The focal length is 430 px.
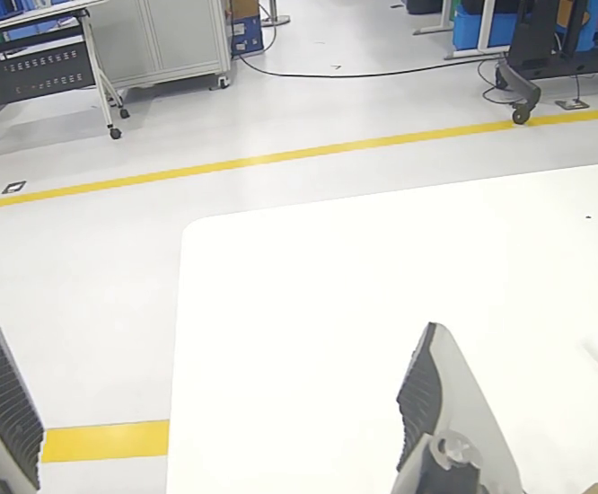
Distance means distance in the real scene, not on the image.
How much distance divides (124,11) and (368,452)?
329.2 cm

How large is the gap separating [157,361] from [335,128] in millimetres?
1621

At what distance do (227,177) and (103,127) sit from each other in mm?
1186

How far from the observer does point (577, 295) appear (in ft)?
1.29

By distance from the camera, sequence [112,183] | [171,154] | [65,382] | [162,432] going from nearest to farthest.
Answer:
[162,432] < [65,382] < [112,183] < [171,154]

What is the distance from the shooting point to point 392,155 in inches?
82.91

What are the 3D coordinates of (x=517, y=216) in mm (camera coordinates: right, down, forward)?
(216, -29, 479)

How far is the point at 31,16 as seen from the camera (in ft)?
6.97

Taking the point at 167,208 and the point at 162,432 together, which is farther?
the point at 167,208

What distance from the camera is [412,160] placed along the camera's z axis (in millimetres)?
2067

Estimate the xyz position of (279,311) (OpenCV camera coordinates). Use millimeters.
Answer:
(-17, 57, 386)

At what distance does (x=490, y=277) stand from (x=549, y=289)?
46 millimetres

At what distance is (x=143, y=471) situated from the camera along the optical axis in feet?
3.05

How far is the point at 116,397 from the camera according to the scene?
1097 mm

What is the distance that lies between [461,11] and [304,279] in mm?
3474

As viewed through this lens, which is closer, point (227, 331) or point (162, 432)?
point (227, 331)

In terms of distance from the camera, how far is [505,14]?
10.061 ft

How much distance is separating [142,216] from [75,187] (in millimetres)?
561

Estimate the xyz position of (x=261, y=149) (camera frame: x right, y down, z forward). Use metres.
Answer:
(-0.192, -0.490, 2.252)

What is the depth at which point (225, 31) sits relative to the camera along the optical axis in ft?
10.09

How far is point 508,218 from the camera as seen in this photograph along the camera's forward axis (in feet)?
1.56

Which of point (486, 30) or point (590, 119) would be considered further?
point (486, 30)

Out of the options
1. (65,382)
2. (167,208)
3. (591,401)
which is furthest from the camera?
(167,208)
